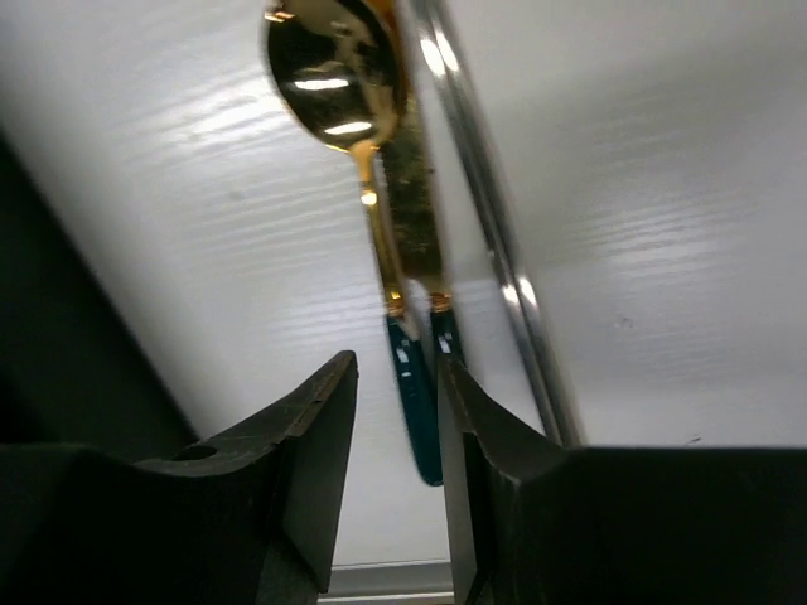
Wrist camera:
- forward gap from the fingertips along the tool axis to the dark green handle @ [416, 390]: 1.2 cm
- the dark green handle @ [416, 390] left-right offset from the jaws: right by 0.6 cm
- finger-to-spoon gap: 8.3 cm
